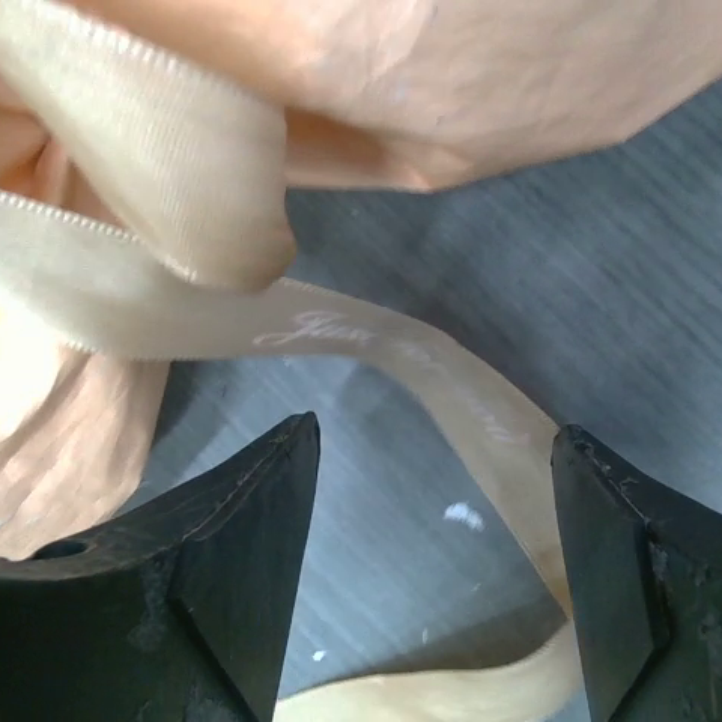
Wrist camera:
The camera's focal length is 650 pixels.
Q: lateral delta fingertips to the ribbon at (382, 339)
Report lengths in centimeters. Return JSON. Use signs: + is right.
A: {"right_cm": -1.1}
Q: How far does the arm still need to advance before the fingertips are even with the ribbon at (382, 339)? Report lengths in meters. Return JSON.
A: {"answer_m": 0.018}
